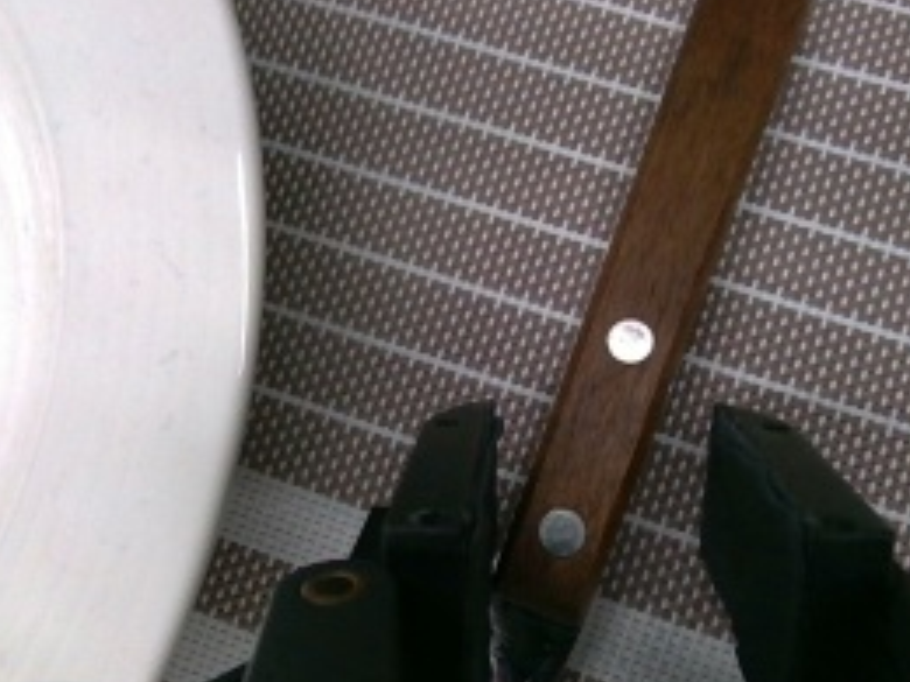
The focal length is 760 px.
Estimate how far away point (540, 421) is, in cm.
11.8
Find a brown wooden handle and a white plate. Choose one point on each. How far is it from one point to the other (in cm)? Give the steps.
Brown wooden handle: pixel (743, 33), depth ≈ 9.7 cm
White plate: pixel (26, 166), depth ≈ 11.3 cm
Offset across the image ≈ 10.4 cm
Depth offset = 11.3 - 9.7 = 1.6 cm
Distance = sqrt(offset across the image^2 + depth offset^2) = sqrt(10.4^2 + 1.6^2) = 10.5 cm
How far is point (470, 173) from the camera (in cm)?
12.5
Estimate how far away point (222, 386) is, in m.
0.085
